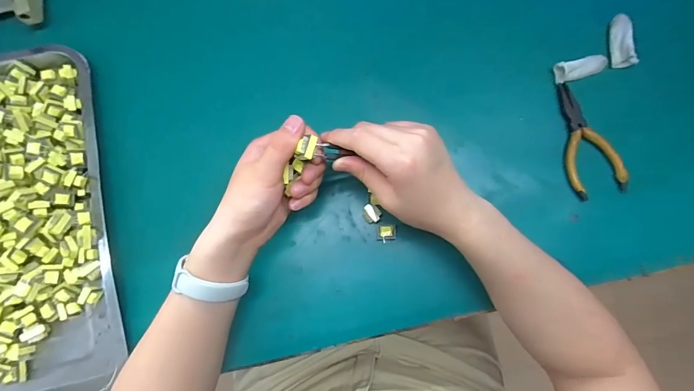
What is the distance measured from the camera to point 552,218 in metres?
0.387

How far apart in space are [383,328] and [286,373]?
20.5 centimetres

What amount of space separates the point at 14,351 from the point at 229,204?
0.916 ft

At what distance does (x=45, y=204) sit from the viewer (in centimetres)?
36.3

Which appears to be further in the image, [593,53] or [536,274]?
[593,53]

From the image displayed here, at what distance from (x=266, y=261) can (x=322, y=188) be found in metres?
0.097

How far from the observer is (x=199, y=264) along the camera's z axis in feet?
1.005

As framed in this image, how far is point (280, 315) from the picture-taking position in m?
0.373

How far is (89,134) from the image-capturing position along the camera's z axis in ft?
1.277

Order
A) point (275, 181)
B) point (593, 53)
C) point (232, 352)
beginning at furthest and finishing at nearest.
point (593, 53) > point (232, 352) > point (275, 181)

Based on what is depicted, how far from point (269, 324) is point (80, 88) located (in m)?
0.336

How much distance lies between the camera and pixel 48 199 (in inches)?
14.73

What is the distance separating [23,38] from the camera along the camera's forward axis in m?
0.419

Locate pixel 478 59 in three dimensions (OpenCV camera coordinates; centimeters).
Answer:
(15.6, -16.1, 42.6)

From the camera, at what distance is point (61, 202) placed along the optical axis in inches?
14.71

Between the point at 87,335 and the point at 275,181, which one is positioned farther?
the point at 87,335

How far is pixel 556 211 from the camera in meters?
0.386

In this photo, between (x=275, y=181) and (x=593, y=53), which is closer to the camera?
(x=275, y=181)

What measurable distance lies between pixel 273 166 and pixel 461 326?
1.235ft

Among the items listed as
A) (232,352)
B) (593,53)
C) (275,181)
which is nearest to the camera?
(275,181)

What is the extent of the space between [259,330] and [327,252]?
105 mm

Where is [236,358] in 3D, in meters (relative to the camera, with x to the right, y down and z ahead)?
(-0.112, 0.165, 0.366)

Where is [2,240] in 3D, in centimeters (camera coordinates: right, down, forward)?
(-33.6, 4.4, 35.1)
